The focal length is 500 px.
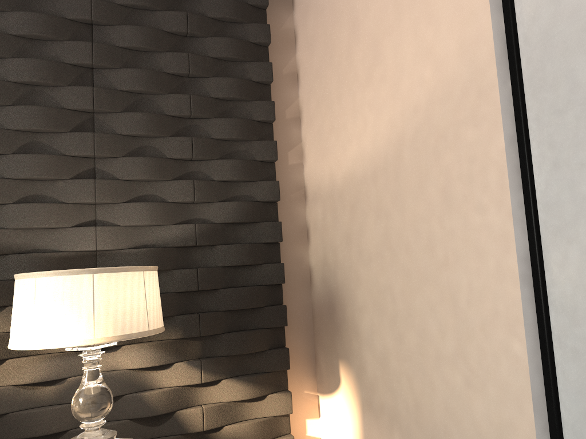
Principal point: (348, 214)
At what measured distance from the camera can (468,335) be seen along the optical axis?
138 centimetres

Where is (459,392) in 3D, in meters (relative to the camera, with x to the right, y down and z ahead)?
(0.31, 0.50, 1.42)

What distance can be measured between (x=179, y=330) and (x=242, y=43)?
1382mm

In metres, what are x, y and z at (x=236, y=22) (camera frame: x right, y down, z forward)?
(-0.55, -0.95, 2.48)

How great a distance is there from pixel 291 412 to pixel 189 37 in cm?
182

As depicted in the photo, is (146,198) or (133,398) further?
(146,198)

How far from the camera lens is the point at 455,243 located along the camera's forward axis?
4.68 feet

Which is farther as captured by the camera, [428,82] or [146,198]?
[146,198]

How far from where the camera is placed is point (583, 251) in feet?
3.59

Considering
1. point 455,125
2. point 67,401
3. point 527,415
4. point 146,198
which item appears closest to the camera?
point 527,415

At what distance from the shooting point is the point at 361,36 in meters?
1.94

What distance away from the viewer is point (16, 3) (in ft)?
6.83

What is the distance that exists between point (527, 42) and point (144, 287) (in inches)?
53.4

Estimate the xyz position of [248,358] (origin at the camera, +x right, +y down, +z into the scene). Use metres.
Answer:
(-0.46, 0.66, 2.31)

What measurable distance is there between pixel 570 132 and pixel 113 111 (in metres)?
1.86

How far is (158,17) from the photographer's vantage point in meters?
2.32

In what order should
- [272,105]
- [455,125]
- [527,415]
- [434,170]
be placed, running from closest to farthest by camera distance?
1. [527,415]
2. [455,125]
3. [434,170]
4. [272,105]

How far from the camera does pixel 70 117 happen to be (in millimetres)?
2108

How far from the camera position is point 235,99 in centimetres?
242

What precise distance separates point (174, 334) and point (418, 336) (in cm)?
113

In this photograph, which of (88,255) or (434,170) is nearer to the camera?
(434,170)

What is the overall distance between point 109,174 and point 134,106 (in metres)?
0.33

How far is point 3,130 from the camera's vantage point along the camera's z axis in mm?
1993
